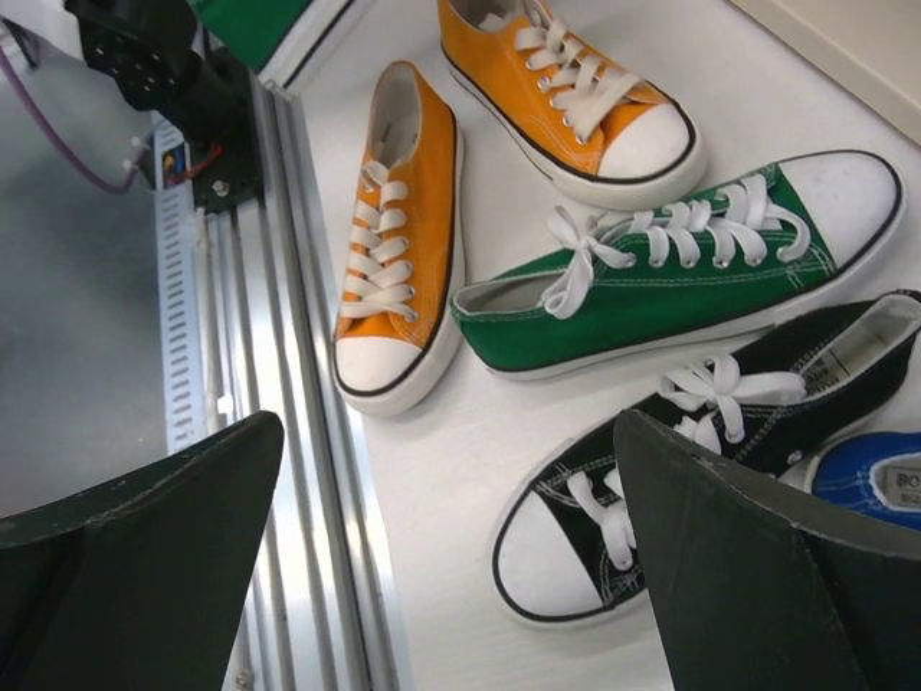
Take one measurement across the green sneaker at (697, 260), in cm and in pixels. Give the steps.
True size ≈ 24.7 cm
Edge pixels: (453, 314), (901, 215)
Size in the image = √((901 − 453)² + (314 − 215)²) = 459 px
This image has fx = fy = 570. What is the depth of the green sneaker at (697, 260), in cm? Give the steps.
Distance = focal length × true size / size in the image = 570 × 24.7 / 459 = 30.7 cm
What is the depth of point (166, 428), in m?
0.453
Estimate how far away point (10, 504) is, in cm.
48.0
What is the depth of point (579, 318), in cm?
32.2
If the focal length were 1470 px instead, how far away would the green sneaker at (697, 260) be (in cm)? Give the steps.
Distance = focal length × true size / size in the image = 1470 × 24.7 / 459 = 79.1 cm
